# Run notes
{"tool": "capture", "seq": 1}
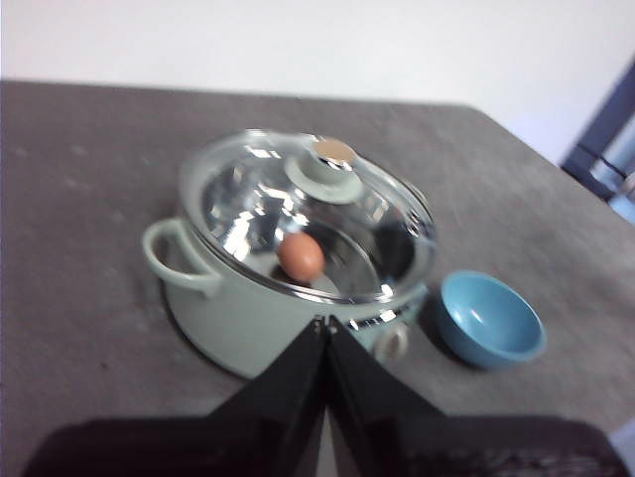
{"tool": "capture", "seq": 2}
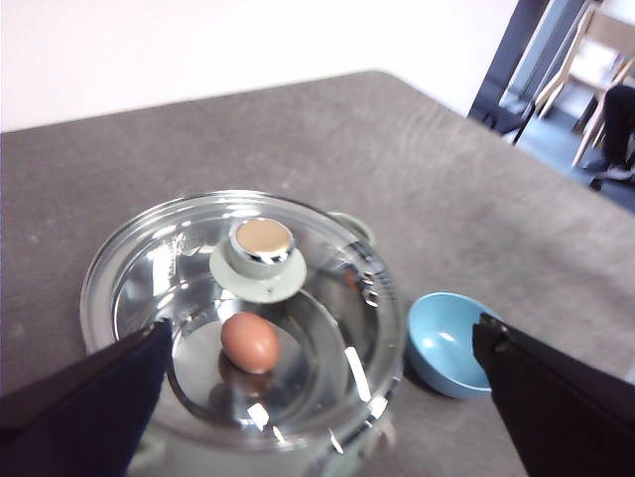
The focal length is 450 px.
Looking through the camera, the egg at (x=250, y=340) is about 39 cm away.
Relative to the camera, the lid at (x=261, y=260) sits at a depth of 32 cm.
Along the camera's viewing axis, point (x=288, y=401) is 40 cm out.
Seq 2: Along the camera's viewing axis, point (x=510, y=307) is 59 cm out.
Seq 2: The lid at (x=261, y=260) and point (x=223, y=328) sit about 11 cm from each other.
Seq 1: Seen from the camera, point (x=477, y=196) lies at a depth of 81 cm.
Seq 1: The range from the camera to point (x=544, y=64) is 122 cm.
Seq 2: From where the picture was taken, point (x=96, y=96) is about 72 cm away.
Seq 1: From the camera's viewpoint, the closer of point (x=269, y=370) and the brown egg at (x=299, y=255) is point (x=269, y=370).
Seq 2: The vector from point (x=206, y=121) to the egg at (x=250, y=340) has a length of 52 cm.
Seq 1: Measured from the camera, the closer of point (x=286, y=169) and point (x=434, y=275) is point (x=286, y=169).
